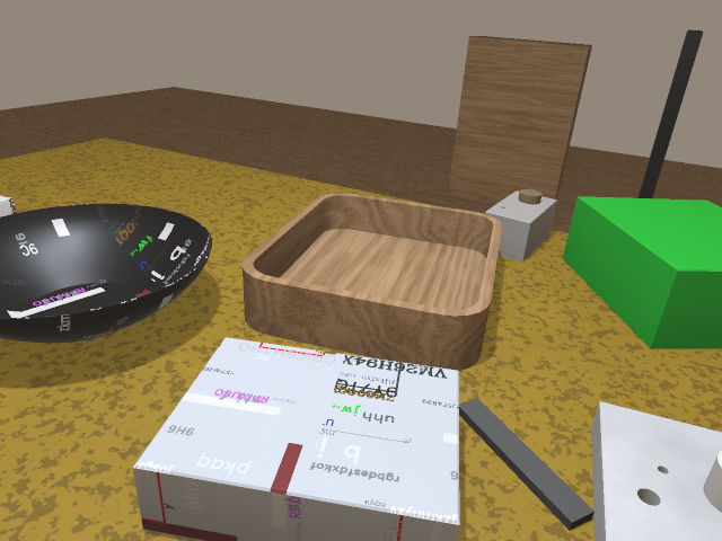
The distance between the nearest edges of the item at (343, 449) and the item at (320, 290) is 4.5 cm.
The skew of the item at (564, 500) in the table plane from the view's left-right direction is 63 deg.
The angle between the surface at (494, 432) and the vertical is 89 deg.
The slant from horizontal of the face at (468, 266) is 0 deg.
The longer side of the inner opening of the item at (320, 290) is 17.1 cm.
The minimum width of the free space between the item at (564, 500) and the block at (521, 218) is 20.7 cm.
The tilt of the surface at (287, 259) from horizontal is 89 deg.
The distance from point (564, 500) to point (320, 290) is 16.7 cm.
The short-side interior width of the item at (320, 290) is 14.5 cm.
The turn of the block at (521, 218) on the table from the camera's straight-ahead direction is 32 deg.
